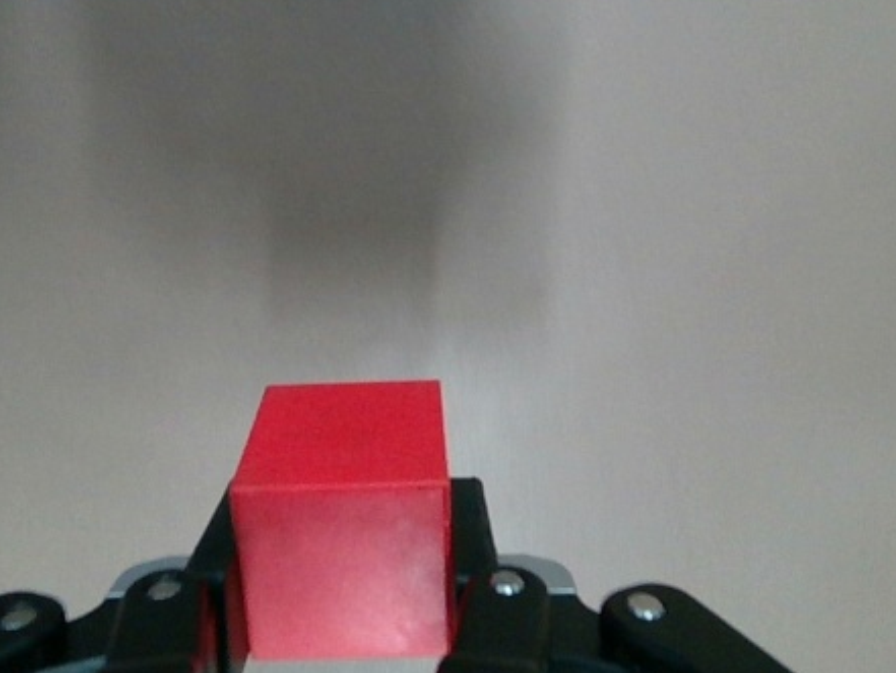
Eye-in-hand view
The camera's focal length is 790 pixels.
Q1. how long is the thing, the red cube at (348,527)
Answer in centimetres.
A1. 5.0

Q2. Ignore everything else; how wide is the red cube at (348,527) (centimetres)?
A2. 3.5

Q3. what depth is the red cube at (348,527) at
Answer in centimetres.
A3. 12.7

